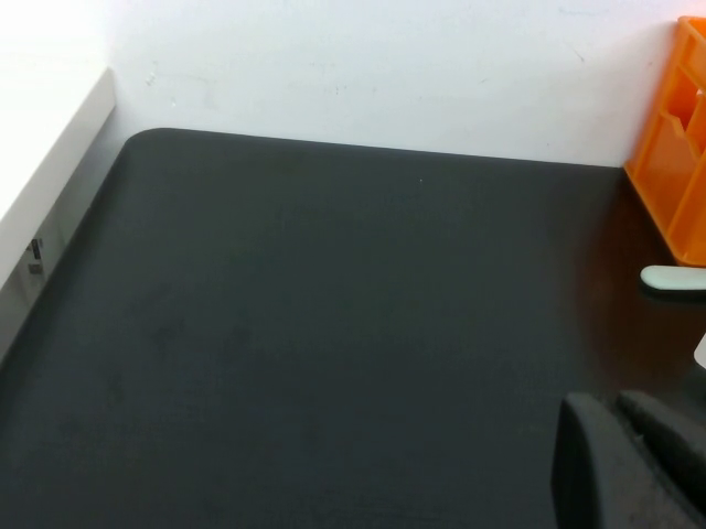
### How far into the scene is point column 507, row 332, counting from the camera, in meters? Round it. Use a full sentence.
Along the camera's viewing axis, point column 507, row 332 is 0.40 meters out.

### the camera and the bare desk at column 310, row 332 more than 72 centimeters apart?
No.

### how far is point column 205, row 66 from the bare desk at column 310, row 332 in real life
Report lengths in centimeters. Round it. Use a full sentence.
distance from the bare desk at column 310, row 332 to point column 205, row 66 is roughly 26 centimeters

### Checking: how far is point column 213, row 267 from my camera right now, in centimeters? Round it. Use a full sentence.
Measured from the camera, point column 213, row 267 is 43 centimeters away.

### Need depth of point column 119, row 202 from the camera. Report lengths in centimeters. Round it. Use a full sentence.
Looking through the camera, point column 119, row 202 is about 47 centimeters away.

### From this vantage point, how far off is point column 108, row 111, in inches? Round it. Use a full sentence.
The camera is separated from point column 108, row 111 by 21 inches.

